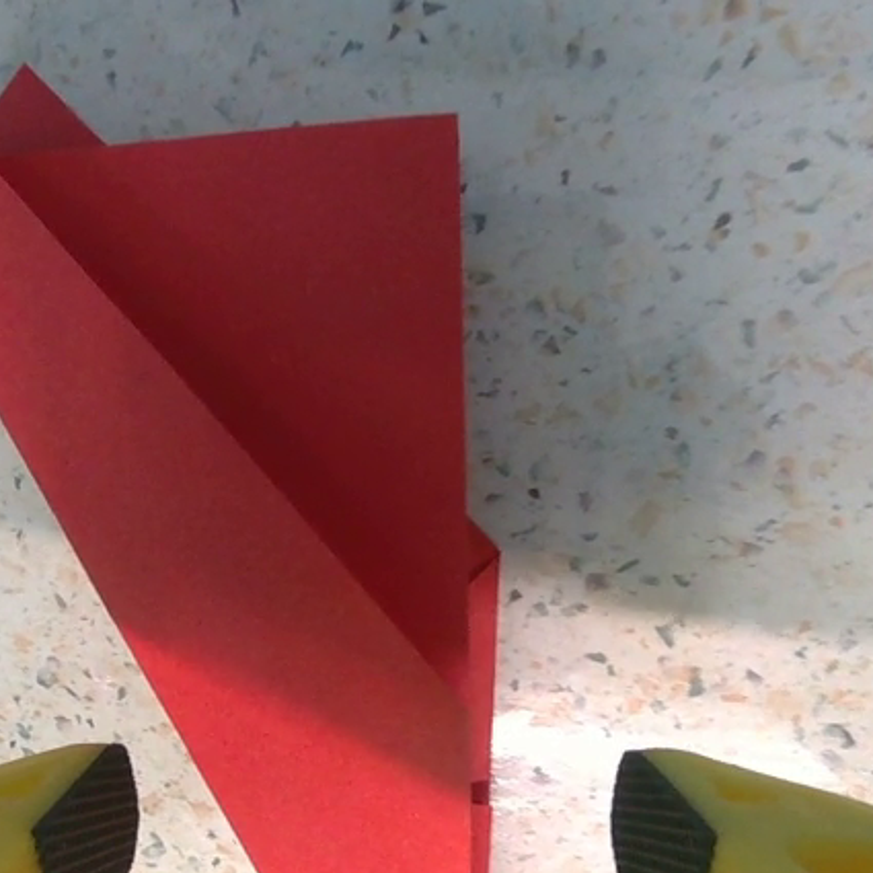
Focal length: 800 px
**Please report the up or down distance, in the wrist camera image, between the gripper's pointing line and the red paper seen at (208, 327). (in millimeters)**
44 mm up

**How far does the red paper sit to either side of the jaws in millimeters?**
22 mm to the left

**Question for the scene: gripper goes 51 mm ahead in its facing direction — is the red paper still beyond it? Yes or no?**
No

